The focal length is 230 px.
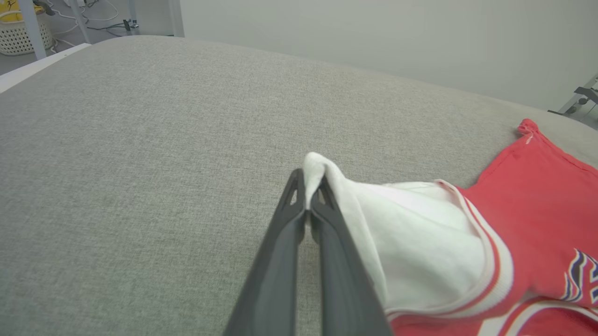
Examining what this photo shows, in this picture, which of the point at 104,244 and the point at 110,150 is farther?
the point at 110,150

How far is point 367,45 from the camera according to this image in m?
0.600

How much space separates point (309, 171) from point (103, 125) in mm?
215

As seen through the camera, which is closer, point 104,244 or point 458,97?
point 104,244

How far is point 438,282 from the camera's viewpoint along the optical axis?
98 mm

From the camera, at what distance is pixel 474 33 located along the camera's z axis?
56.0cm

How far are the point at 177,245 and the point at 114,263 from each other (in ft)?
0.118

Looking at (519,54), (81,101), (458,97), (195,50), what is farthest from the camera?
(519,54)

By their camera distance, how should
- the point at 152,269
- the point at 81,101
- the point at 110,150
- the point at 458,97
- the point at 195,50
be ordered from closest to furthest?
the point at 152,269 → the point at 110,150 → the point at 81,101 → the point at 195,50 → the point at 458,97

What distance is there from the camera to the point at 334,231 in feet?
0.236

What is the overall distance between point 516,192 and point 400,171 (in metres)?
0.120

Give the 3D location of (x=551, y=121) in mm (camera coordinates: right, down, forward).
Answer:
(491, -73, 418)

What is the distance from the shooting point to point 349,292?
5.8 cm

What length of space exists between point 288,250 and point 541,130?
1.663ft

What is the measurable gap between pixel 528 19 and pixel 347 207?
0.786 m

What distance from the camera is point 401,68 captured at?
636mm

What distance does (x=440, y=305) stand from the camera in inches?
4.08

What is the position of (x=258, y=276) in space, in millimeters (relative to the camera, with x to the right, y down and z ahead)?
(-10, 30, 58)

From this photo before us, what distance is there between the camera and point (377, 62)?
0.629m

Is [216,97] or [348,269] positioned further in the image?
[216,97]

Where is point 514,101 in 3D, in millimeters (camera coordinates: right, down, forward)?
(671, -178, 683)

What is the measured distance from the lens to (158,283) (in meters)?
0.131

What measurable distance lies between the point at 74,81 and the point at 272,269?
13.06 inches
